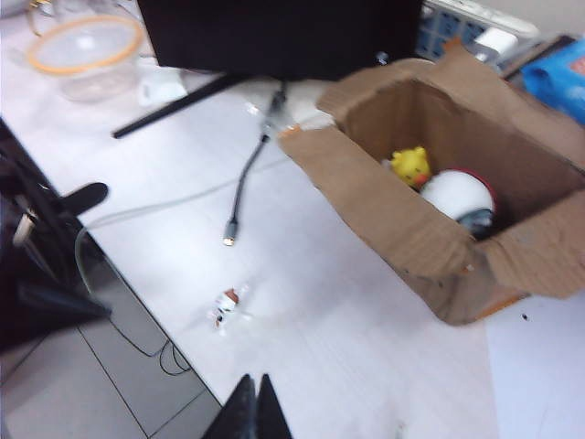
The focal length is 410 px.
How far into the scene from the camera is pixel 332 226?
485 mm

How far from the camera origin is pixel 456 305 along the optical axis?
1.222 ft

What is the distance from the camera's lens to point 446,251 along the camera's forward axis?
0.947ft

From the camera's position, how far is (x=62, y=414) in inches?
40.79

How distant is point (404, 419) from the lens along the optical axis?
350 mm

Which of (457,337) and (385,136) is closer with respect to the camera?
(457,337)

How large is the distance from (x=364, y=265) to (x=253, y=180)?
0.186 metres

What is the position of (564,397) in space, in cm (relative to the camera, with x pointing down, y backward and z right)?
(15.4, -35.6, 22.9)

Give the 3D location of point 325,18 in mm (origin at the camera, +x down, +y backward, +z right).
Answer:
(-248, -520, 35)

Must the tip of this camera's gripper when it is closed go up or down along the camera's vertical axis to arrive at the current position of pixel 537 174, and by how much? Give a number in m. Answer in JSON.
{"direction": "up", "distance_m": 0.074}

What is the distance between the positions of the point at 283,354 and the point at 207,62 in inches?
17.38

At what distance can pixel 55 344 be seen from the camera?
3.790 ft

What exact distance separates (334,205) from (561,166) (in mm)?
182

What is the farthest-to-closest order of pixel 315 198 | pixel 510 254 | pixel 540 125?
pixel 315 198 → pixel 540 125 → pixel 510 254

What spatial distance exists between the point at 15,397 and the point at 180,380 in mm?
427

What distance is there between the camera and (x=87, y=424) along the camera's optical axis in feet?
3.341

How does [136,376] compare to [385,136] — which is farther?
[136,376]

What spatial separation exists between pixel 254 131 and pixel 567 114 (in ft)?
1.252

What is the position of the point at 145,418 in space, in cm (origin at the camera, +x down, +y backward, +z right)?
(48.9, -102.1, -37.1)

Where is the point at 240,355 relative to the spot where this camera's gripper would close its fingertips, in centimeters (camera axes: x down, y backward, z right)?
(9.1, -29.4, -4.4)

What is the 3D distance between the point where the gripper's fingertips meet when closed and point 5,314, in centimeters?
27.6

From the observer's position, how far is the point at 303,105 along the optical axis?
0.636m

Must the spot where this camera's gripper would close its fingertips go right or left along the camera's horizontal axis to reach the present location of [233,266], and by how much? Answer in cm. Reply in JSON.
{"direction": "left", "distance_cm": 6.1}

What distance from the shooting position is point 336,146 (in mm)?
375

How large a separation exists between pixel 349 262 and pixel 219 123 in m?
0.302

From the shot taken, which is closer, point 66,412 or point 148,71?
point 148,71

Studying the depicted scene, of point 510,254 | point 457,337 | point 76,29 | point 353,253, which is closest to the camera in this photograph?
point 510,254
